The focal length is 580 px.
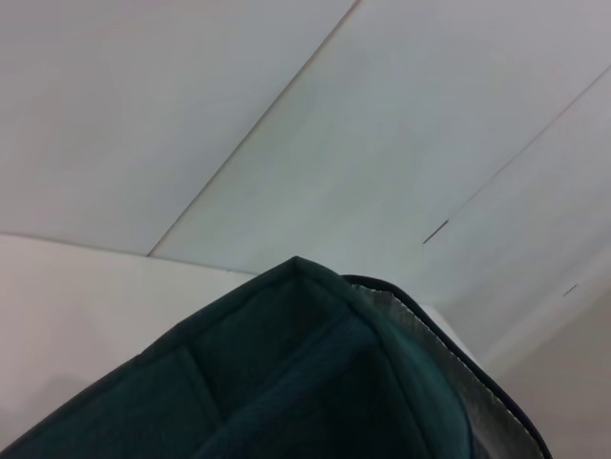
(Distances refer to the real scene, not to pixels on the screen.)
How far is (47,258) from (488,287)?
2.666ft

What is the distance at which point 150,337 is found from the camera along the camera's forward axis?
1.416ft

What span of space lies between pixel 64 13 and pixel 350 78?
22.0 centimetres

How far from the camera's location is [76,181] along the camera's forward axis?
1.296 feet

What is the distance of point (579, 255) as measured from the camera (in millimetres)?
1198

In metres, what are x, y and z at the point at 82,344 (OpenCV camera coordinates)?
(-0.141, 0.073, 0.380)

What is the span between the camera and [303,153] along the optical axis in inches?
19.48

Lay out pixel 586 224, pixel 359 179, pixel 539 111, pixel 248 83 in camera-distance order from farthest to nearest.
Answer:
pixel 586 224, pixel 539 111, pixel 359 179, pixel 248 83

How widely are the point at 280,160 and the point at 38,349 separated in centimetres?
23.3

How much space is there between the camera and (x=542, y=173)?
0.785 meters

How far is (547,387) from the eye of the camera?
172.3 centimetres

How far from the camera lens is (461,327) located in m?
1.147

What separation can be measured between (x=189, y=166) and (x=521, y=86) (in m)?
0.357

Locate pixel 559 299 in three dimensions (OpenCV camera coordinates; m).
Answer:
(0.623, 0.162, 1.406)

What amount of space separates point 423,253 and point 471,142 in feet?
0.663

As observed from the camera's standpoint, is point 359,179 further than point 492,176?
No

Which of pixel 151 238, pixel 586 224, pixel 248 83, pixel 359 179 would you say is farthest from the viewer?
pixel 586 224

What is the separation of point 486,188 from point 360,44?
0.362m

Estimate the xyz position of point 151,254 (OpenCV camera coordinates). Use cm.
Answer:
(-12.7, 1.9, 49.7)

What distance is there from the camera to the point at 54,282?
0.401 meters

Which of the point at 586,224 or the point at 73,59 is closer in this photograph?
the point at 73,59

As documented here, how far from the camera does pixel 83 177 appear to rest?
0.395 metres
